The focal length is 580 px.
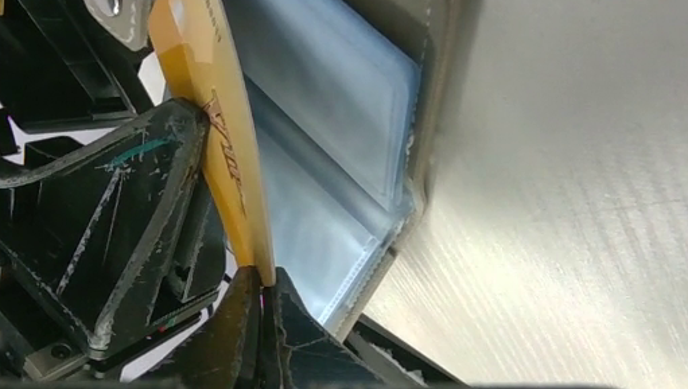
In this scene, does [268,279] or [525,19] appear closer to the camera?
[525,19]

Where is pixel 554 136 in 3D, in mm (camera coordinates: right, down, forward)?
(32, -9, 96)

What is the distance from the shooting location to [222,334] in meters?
0.10

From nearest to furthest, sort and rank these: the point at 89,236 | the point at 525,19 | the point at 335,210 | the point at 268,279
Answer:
1. the point at 525,19
2. the point at 268,279
3. the point at 335,210
4. the point at 89,236

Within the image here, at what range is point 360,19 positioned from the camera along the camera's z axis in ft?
0.33

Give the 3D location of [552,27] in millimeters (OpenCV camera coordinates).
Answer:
(27, -22, 81)

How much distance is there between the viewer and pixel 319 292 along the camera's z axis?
0.17m

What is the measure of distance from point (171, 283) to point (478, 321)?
9.8cm

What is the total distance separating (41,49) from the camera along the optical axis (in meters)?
0.27

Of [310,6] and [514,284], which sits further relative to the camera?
[514,284]

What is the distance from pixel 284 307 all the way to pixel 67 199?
0.386 ft

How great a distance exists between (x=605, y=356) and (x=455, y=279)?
0.05m

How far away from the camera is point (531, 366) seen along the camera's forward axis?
175mm

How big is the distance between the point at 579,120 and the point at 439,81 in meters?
0.03

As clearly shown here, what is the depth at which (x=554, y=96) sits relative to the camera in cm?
9.0

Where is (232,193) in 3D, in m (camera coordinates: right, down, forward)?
(-0.029, 0.000, 0.148)

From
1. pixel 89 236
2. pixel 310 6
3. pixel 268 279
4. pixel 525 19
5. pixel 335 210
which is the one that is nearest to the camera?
pixel 525 19

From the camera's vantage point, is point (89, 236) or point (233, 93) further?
point (89, 236)

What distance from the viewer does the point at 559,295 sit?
131mm

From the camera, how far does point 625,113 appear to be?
0.269 ft

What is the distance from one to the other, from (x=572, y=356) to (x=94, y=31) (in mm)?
190

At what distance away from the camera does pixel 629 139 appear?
8.4 cm

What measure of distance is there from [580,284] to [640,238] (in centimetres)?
2.7
